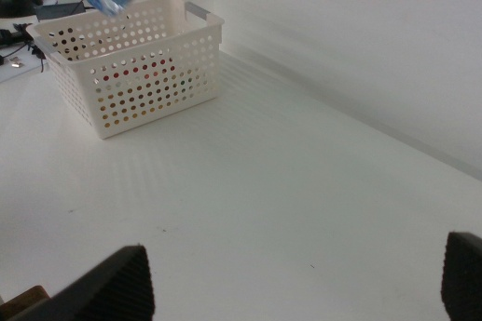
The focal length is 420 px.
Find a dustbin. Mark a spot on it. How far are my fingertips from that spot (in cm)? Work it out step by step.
Where the fingertips would meet: pixel (302, 283), depth ≈ 11.9 cm
Dustbin: pixel (161, 51), depth ≈ 65.9 cm
Forward = object depth - fingertip depth = 65.9 - 11.9 = 54.0 cm
Right of the fingertips ≈ -18.6 cm
Down from the fingertips ≈ -21.6 cm
Total distance = √(forward² + right² + down²) = √(54.0² + (-18.6)² + (-21.6)²) = 61.1 cm
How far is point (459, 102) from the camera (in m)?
0.659
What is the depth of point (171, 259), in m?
0.489
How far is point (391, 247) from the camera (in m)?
0.517
